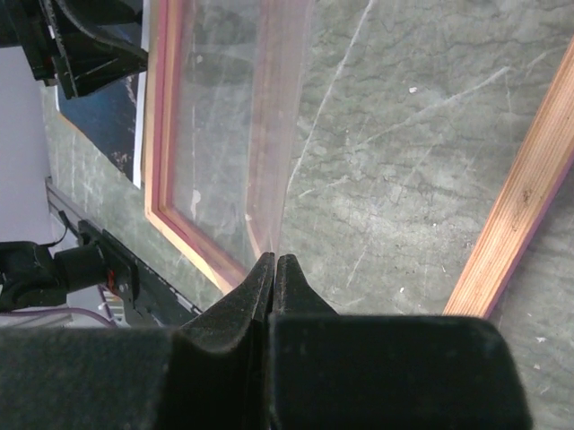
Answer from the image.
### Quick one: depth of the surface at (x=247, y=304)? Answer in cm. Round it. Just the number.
9

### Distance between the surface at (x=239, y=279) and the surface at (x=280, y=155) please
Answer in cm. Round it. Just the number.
12

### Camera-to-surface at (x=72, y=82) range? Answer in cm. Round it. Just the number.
32

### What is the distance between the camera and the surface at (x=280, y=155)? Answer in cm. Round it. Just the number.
29

